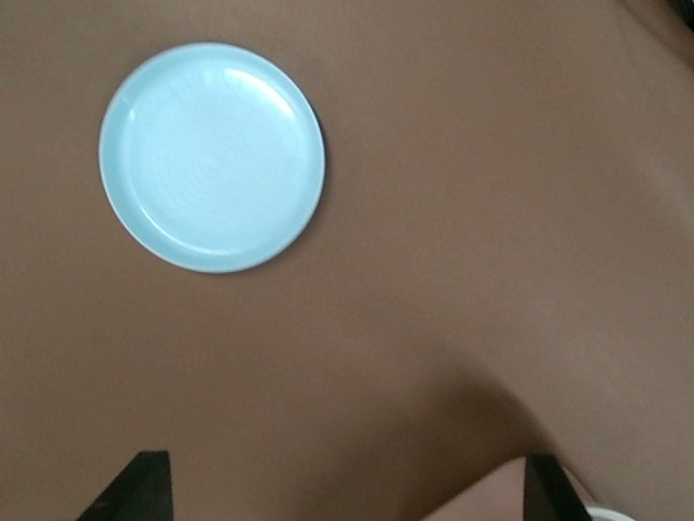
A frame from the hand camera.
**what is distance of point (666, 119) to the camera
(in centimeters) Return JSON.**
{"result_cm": 49.9}

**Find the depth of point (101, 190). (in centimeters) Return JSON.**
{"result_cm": 52.7}

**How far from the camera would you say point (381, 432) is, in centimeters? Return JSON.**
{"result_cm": 54.7}

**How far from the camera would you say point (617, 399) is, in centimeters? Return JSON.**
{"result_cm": 53.4}

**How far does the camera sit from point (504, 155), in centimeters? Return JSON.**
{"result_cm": 50.9}

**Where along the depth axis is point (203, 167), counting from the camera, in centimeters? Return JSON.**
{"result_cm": 51.4}

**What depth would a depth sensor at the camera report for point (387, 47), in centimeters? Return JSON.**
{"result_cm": 50.2}

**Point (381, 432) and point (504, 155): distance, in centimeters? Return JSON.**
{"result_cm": 27.1}

